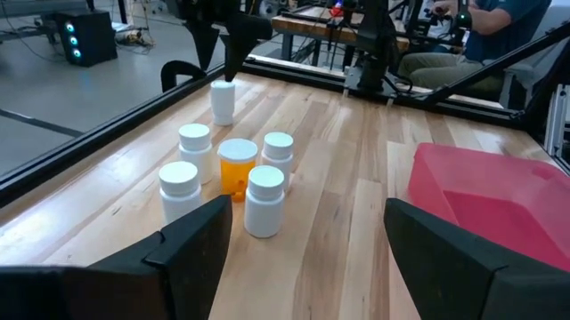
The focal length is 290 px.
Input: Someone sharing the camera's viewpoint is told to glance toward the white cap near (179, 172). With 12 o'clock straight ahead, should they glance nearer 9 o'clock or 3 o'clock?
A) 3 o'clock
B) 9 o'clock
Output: B
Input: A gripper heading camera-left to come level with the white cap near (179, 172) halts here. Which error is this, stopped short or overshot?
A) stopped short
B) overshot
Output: A
